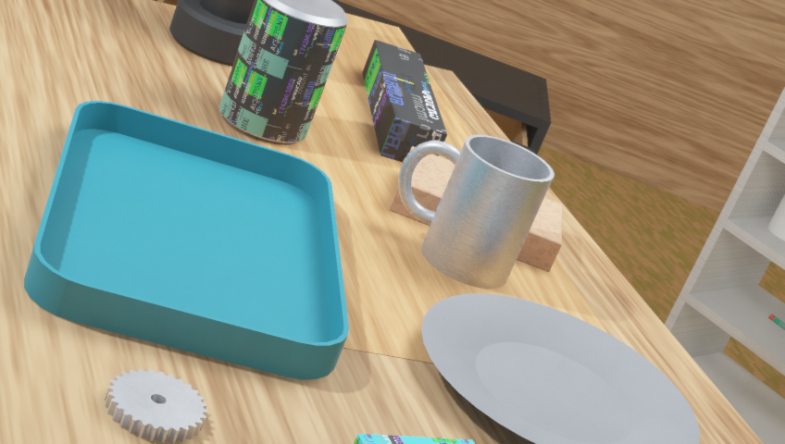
Estimate the camera's range to pixel <186, 98>.
Answer:
113.2 centimetres
Find the depth of pixel <319, 46>.
Answer:
107.8 centimetres
Work out how far the mug near <479, 207> is from the camera's viewpoint.
Answer:
98.6 centimetres
Checking: how far is the plate near <553, 374> from my camera right now?
Answer:
92.3 centimetres
how far is pixel <375, 395> from the box near <401, 101> in real life
Answer:
42.3 centimetres
How far does the tray near <192, 243> lie from the point of view of this shot?
Answer:
90.7 centimetres
So how far away from us is the box near <401, 101> in this picture?
Answer:
119.8 centimetres
How far would I have to move to get from pixel <321, 115> to the mug near <479, 207> in a straight line?
Answer:
26.5 centimetres
